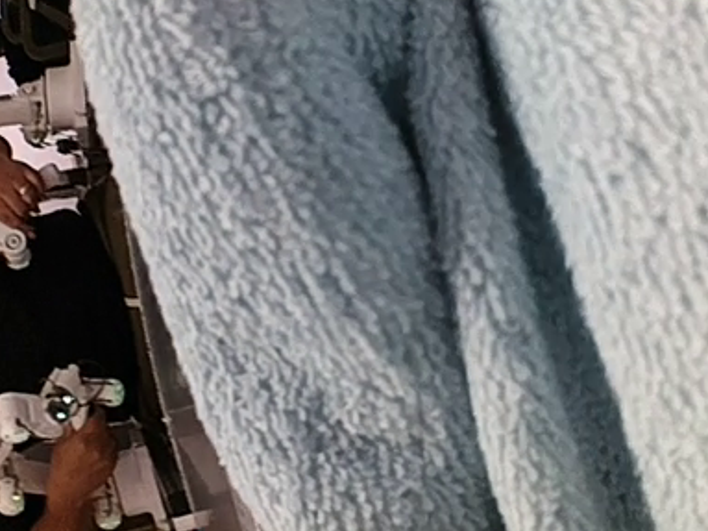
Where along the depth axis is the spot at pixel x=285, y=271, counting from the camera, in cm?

about 6.1 centimetres

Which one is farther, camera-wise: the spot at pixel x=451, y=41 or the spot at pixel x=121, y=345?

the spot at pixel x=121, y=345

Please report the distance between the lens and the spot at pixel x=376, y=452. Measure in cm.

about 6.4 centimetres

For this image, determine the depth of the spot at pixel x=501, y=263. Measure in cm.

about 6.0 centimetres

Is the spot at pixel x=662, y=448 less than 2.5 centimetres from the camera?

no

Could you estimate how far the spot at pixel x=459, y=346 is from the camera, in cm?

about 6.2 centimetres

